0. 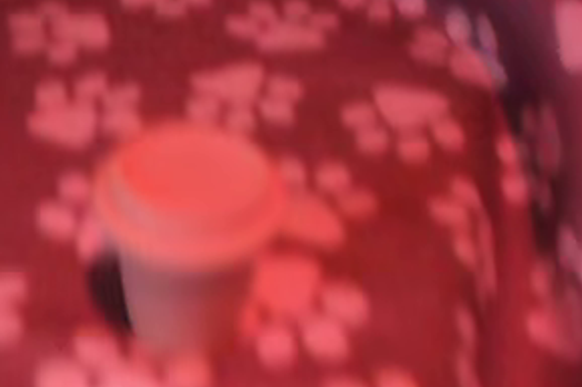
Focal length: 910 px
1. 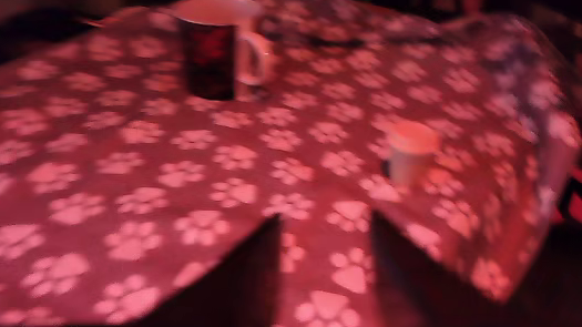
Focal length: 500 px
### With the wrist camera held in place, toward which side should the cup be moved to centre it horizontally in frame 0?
right

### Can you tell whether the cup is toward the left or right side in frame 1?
right

